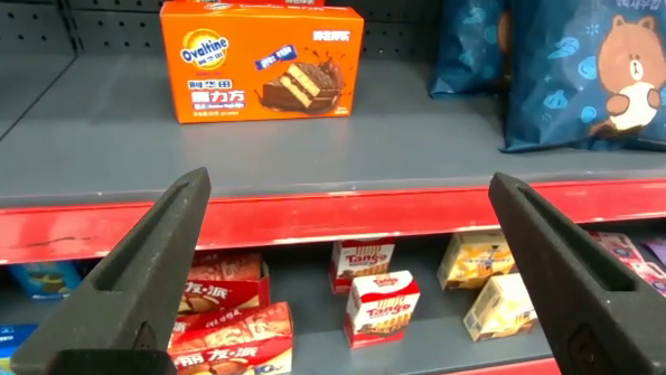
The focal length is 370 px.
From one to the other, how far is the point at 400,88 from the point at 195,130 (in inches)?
10.16

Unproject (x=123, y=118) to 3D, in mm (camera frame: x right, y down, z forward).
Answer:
(-200, -67, 340)

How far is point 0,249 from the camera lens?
0.803 ft

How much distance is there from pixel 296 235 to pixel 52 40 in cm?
39.9

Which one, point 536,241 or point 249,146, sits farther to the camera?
point 249,146

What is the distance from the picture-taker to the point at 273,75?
1.103 ft

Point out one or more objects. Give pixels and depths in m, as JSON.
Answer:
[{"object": "blue bag", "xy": [585, 57], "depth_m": 0.325}]

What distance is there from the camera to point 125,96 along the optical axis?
372mm

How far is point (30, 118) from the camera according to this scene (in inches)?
12.90

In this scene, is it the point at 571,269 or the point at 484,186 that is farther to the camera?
the point at 484,186

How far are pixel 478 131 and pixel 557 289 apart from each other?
0.33 m

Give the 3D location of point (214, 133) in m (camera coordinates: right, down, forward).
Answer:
(-0.111, -0.051, 0.336)

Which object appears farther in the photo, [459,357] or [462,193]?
[459,357]

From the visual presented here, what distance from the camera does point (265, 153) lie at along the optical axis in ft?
1.05

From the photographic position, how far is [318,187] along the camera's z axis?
0.976 ft

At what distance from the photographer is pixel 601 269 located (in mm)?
82

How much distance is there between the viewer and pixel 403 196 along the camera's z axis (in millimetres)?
315

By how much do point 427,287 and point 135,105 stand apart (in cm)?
57.9
